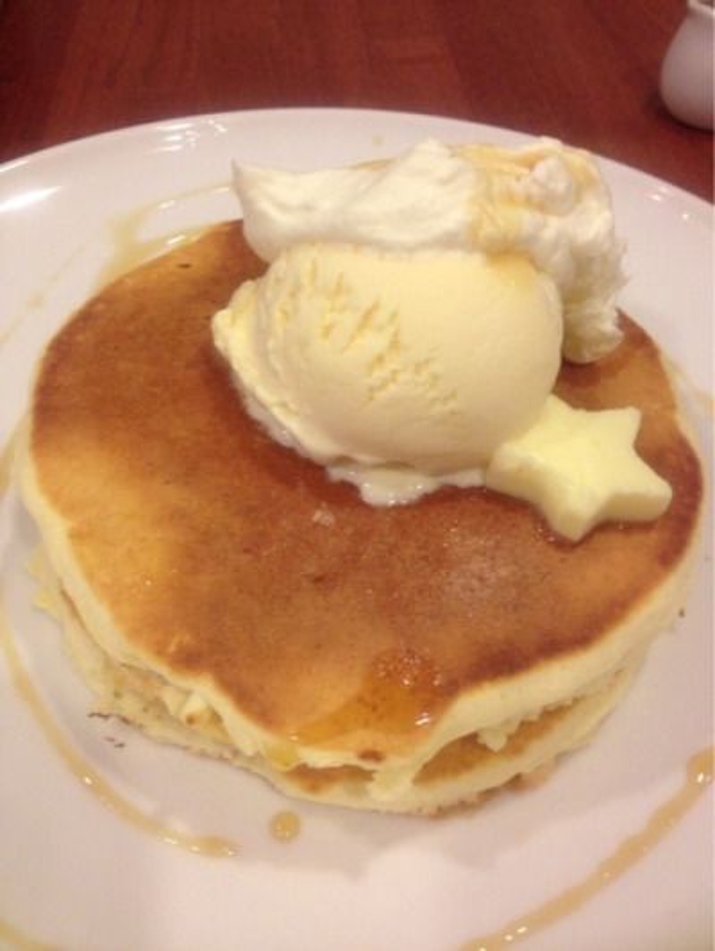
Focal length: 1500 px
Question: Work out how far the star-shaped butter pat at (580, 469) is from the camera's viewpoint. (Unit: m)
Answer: 0.280 m

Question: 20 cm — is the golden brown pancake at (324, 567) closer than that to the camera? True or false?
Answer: False

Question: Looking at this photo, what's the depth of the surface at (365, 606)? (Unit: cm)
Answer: 27.1 cm

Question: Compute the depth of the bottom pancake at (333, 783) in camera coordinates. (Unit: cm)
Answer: 27.6 cm

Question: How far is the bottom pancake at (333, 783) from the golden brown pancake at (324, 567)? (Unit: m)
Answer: 0.040 m

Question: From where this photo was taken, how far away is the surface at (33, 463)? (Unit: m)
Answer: 0.291 m

